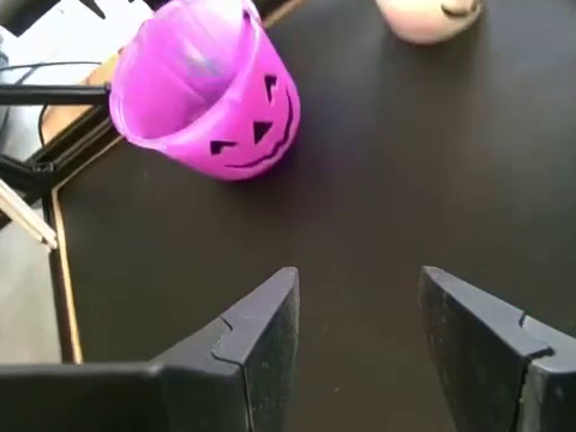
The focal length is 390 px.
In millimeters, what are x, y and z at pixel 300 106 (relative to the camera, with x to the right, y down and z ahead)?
(16, -130, 464)

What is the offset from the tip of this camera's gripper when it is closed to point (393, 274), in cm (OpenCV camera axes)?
(7.4, 3.4, 24.0)

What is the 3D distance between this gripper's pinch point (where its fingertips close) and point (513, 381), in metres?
0.050

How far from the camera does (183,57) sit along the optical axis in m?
0.455

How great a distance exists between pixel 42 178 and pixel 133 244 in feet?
0.716

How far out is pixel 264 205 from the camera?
44.0 centimetres

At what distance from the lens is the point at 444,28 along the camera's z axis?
389mm

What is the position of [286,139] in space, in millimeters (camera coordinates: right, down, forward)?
(-1, -82, 423)

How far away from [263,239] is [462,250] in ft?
0.670

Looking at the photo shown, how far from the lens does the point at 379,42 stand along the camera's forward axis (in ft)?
1.450

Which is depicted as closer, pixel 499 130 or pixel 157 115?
pixel 499 130

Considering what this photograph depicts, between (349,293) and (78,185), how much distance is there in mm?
462

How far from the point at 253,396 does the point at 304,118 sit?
0.417m

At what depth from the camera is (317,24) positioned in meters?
0.497

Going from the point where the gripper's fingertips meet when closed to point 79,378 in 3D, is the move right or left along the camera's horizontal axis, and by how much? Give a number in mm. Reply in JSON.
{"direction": "left", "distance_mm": 41}

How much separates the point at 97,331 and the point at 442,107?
0.472m

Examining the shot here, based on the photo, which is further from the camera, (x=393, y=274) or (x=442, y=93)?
(x=442, y=93)

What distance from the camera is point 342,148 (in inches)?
16.46

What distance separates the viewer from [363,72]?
1.438 feet

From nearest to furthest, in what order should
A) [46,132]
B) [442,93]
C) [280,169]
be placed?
[442,93], [280,169], [46,132]

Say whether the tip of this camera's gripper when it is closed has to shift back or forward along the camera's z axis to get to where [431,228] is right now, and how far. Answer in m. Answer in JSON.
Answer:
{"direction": "forward", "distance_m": 0.237}

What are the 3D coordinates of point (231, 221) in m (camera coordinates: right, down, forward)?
(-0.063, 0.006, 0.456)

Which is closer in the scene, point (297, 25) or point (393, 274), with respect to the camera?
point (393, 274)

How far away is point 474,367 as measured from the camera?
0.240 ft

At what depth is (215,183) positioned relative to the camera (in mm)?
487

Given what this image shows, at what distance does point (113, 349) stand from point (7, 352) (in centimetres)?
19.4

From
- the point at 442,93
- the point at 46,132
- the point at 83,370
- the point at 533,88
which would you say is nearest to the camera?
the point at 83,370
